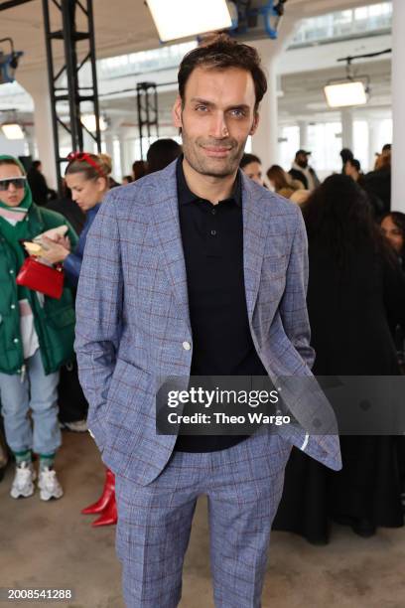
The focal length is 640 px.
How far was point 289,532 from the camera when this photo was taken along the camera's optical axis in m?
2.71

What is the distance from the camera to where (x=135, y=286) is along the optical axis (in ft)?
4.73

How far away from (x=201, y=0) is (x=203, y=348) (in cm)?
333

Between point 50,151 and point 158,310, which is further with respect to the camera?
point 50,151

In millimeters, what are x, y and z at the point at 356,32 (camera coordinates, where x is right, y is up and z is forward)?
(2853, 5018, 11875)

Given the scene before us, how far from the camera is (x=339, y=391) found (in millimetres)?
2604

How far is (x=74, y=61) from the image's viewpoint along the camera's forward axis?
20.5ft

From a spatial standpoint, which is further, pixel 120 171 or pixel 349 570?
pixel 120 171

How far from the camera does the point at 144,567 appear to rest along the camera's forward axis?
1535 mm

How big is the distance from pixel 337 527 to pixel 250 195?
181 cm

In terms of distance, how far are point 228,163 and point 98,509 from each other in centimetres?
204

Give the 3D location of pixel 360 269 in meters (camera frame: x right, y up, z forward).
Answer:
(0.61, 0.13, 2.46)

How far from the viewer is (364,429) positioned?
261 cm

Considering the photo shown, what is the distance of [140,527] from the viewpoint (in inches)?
59.2

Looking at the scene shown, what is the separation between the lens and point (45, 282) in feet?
8.95

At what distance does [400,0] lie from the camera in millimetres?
4262

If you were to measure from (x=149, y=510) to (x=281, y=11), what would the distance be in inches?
199

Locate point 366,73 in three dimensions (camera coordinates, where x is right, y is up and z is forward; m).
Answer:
(4.15, 5.83, 16.23)

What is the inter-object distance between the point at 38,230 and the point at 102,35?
8.55 metres

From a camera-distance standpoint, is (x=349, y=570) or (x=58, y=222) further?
(x=58, y=222)

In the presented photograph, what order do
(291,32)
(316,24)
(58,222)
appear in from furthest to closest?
(316,24)
(291,32)
(58,222)

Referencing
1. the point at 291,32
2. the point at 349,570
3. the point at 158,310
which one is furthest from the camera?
the point at 291,32

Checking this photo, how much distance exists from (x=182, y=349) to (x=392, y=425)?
1.49m
